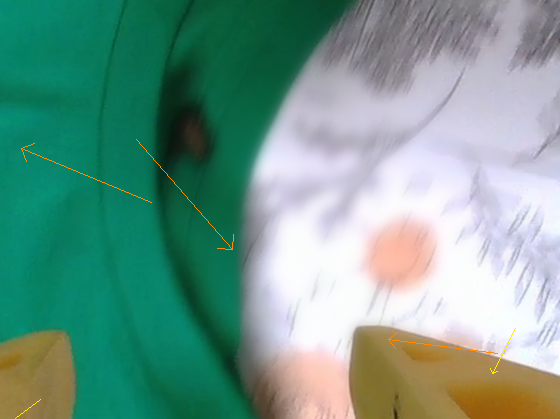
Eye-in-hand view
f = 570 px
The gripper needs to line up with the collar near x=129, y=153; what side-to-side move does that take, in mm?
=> left by 25mm
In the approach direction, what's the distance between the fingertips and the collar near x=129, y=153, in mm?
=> 100mm
